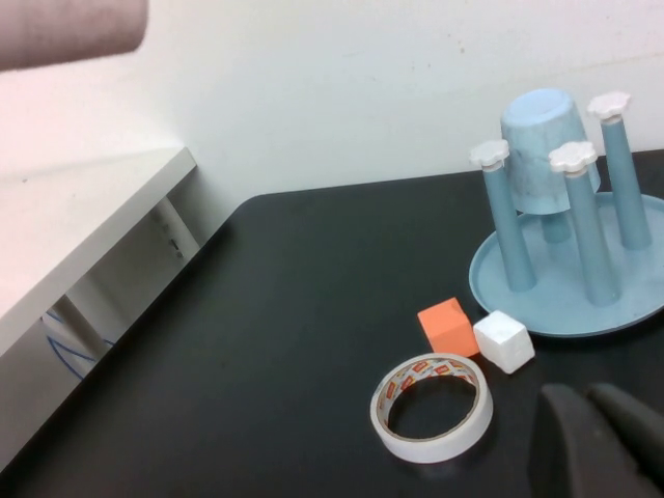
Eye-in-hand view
Question: Tearing strips off a print of this image starting at its top, which of the tape roll or the orange cube located at (450, 324) is torn away first?
Answer: the orange cube

Question: Of left or right, which half of the picture lacks the orange cube located at (450, 324)?
Answer: left

Question: In standard image coordinates, where y grows downward, which of the orange cube located at (450, 324) or the tape roll has the smaller y value?
Answer: the orange cube

